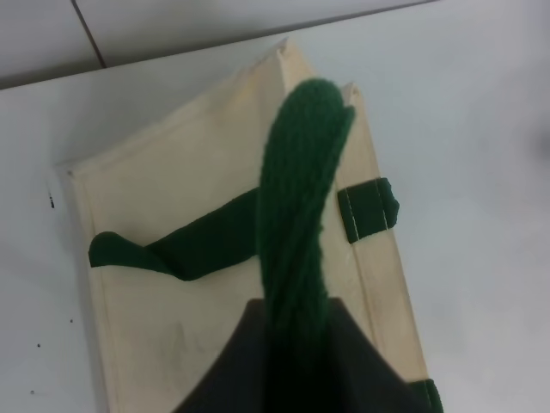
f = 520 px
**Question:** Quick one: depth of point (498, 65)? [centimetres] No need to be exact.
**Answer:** 49 centimetres.

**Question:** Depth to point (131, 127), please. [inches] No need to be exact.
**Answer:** 17 inches.

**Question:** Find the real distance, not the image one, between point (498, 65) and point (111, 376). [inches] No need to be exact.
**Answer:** 17 inches.

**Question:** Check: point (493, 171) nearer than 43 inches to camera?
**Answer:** Yes.

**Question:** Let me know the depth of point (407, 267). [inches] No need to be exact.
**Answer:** 17 inches.

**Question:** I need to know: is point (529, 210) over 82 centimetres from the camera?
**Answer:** No.

